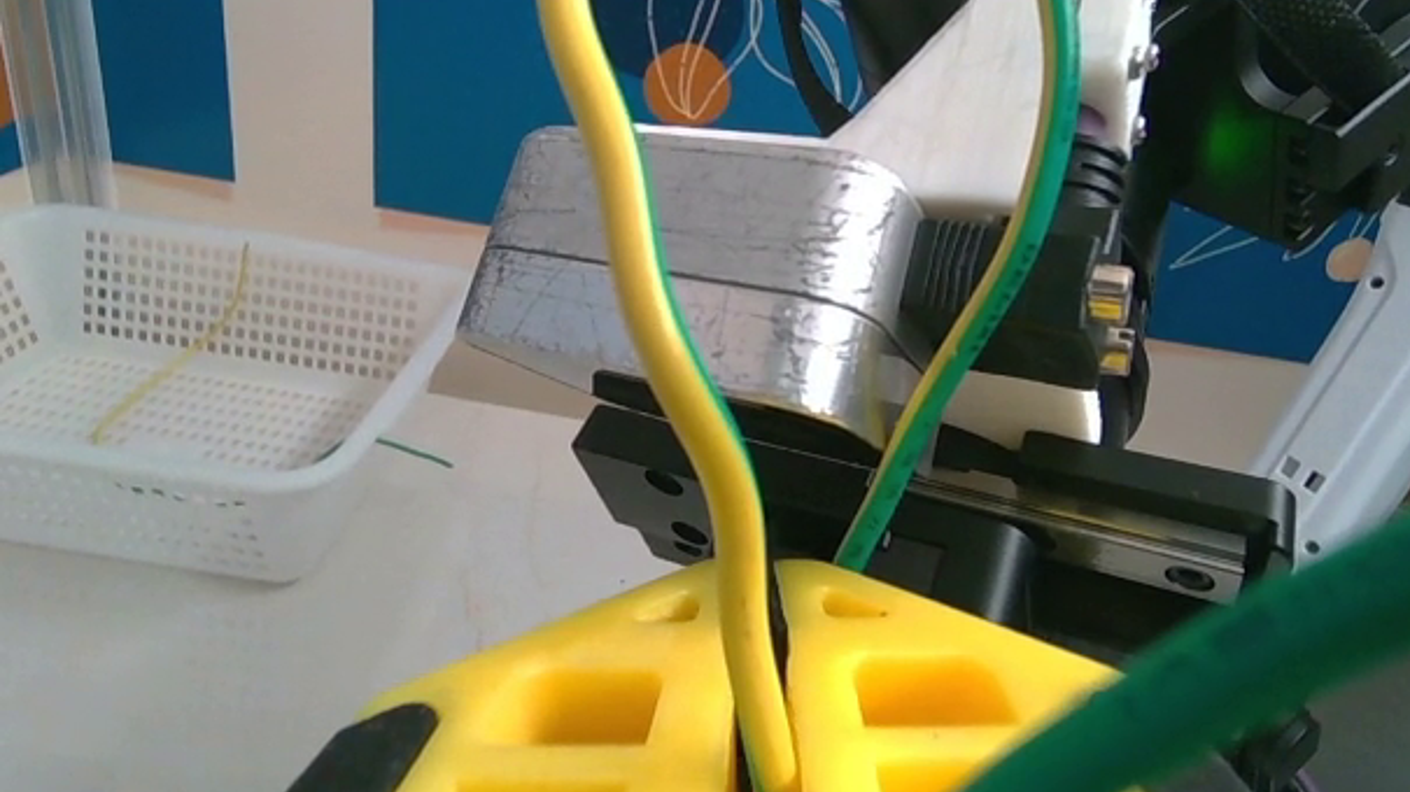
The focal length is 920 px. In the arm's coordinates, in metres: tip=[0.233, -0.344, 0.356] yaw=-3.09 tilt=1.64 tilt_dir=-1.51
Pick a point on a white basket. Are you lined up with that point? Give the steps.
White basket: at (224, 474)
Going straight down, the gripper lands at: (762, 602)
Gap right in the picture ~ -0.230 m
Gap up in the picture ~ 0.292 m
Picture right, in the arm's axes = (cos(yaw), sin(yaw)) = (cos(-3.09), sin(-3.09)) = (-0.999, -0.052)
Picture up, in the arm's axes = (-sin(yaw), cos(yaw)) = (0.052, -0.999)
Move = gap right * picture right + gap up * picture up = -0.230 * (-0.999, -0.052) + 0.292 * (0.052, -0.999) = (0.245, -0.280) m
Target = tip + move = (0.233, -0.344) + (0.245, -0.280) = (0.478, -0.624) m
Distance to move = sqrt(0.245**2 + (-0.280)**2) = 0.372 m
Lined up (within 0.02 m)? 0.372 >= 0.02, so no
